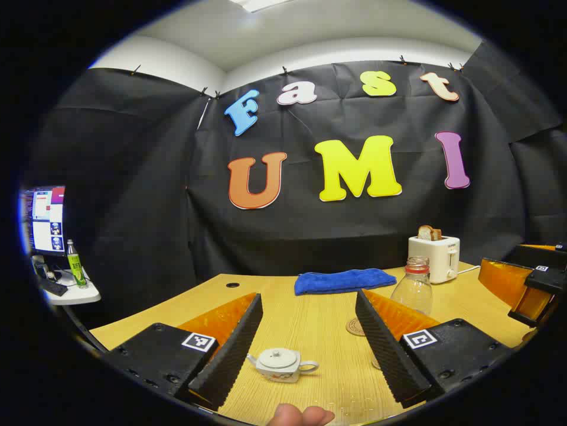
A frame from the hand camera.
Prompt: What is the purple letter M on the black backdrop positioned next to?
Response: The letter M on the backdrop is yellow, not purple, and it is positioned between the letters U and I.

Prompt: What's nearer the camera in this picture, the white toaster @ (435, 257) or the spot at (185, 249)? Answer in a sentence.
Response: The white toaster @ (435, 257) is in front.

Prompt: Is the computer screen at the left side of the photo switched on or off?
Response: Switched on

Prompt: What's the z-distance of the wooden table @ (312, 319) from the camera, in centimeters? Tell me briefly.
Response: 39.0 cm from the camera.

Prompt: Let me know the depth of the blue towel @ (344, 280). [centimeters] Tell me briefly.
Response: 59.1 cm, roughly.

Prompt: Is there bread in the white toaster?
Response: Yes, there is.

